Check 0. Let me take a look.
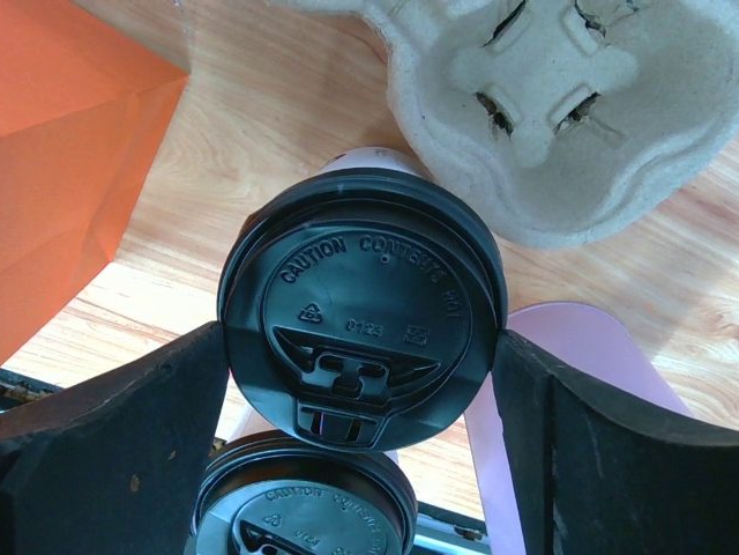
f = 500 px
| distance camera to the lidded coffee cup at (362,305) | 13.4 cm. |
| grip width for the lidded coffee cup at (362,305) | 7.8 cm. |
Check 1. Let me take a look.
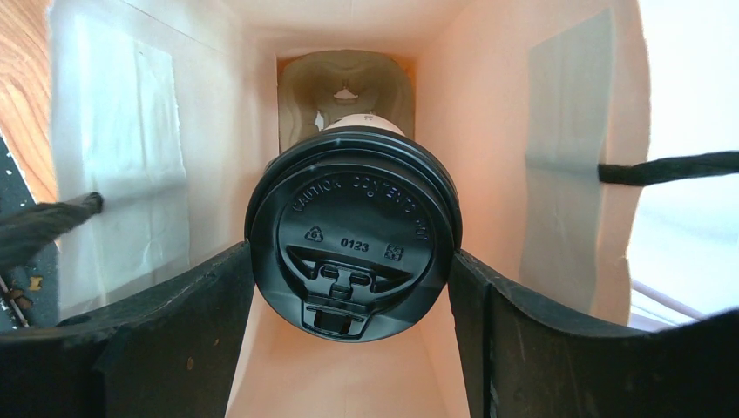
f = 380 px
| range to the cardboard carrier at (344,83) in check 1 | 28.5 cm. |
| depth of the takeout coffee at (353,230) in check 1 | 13.5 cm. |
